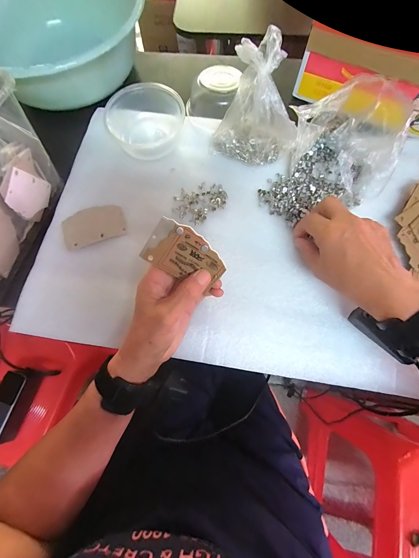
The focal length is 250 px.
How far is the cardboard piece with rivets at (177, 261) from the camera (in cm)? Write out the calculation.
Endpoints: (151, 234), (220, 278)
Real size ~ 8.5 cm
Apparent size = sqrt((220 - 151)**2 + (278 - 234)**2) = 82 px
Depth = focal length * real size / apparent size = 250 * 8.5 / 82 = 25.9 cm
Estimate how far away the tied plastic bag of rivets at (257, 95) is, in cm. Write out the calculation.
Endpoints: (279, 28), (246, 163)
Real size ~ 18.2 cm
Apparent size = sqrt((279 - 246)**2 + (163 - 28)**2) = 139 px
Depth = focal length * real size / apparent size = 250 * 18.2 / 139 = 32.7 cm
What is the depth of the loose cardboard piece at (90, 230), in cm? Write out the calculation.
Endpoints: (63, 236), (125, 216)
Real size ~ 9.1 cm
Apparent size = sqrt((125 - 63)**2 + (236 - 216)**2) = 65 px
Depth = focal length * real size / apparent size = 250 * 9.1 / 65 = 35.0 cm
